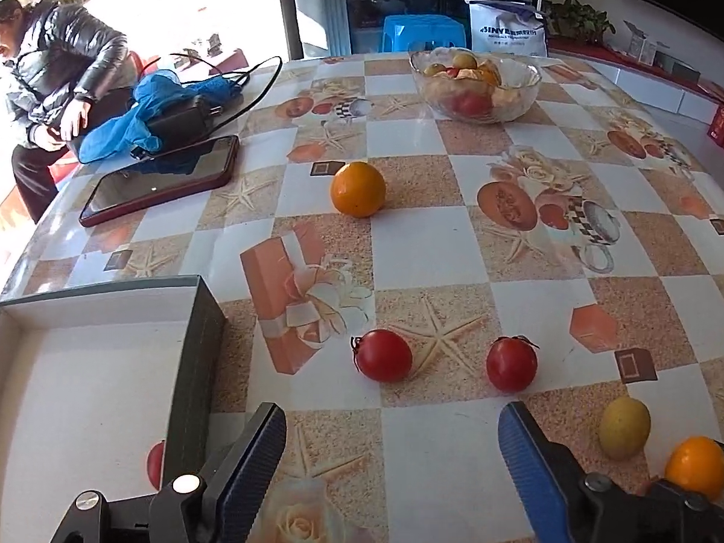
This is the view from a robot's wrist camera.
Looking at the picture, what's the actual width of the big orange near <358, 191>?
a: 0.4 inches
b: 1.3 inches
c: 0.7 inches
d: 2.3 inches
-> b
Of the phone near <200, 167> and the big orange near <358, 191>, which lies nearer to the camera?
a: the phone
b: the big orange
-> b
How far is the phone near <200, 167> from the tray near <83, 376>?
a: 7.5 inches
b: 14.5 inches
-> a
